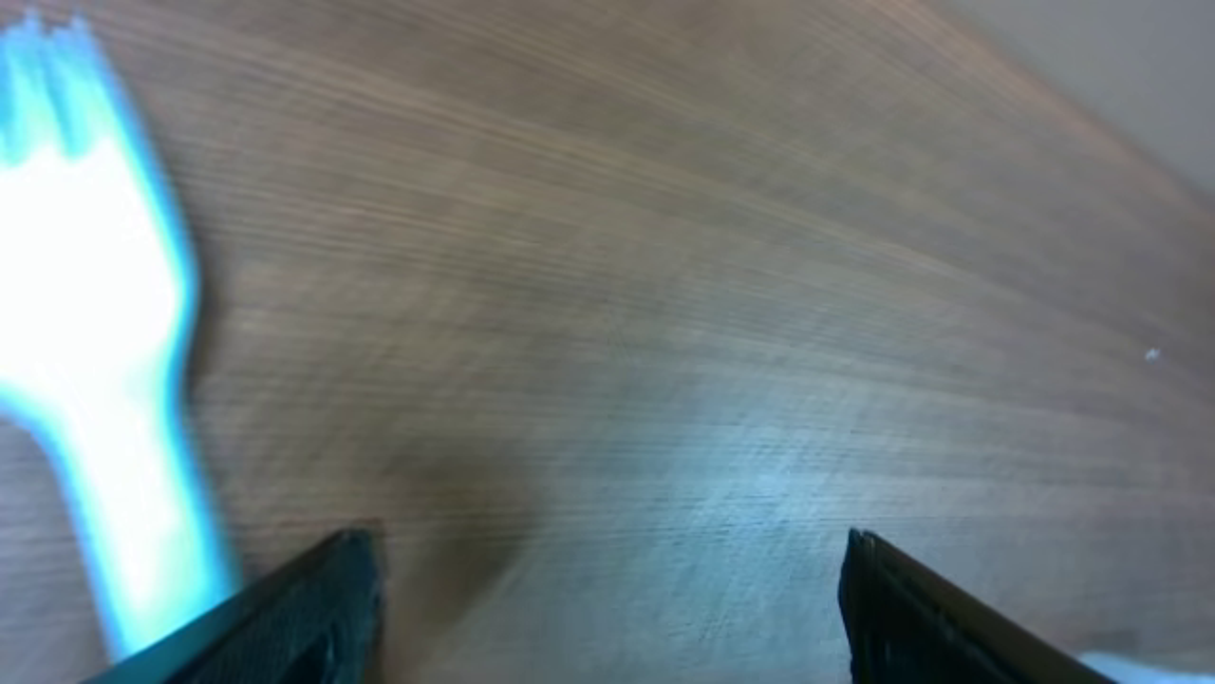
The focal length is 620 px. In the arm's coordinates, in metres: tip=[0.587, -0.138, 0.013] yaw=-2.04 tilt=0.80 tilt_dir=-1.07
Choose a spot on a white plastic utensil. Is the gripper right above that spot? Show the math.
White plastic utensil: pixel (99, 278)
Where the gripper would land: (535, 541)
Gap right in the image ≈ -0.071 m
Gap up in the image ≈ 0.040 m
Image right, in the arm's axes = (cos(yaw), sin(yaw)) = (cos(-2.04), sin(-2.04)) = (-0.452, -0.892)
Image up, in the arm's axes = (-sin(yaw), cos(yaw)) = (0.892, -0.452)
Move = gap right * image right + gap up * image up = -0.071 * (-0.452, -0.892) + 0.040 * (0.892, -0.452) = (0.068, 0.045) m
Goal = tip + move = (0.587, -0.138) + (0.068, 0.045) = (0.655, -0.093) m
Distance to move = sqrt(0.068^2 + 0.045^2) = 0.082 m
Lined up (within 0.02 m)? 0.082 >= 0.02, so no
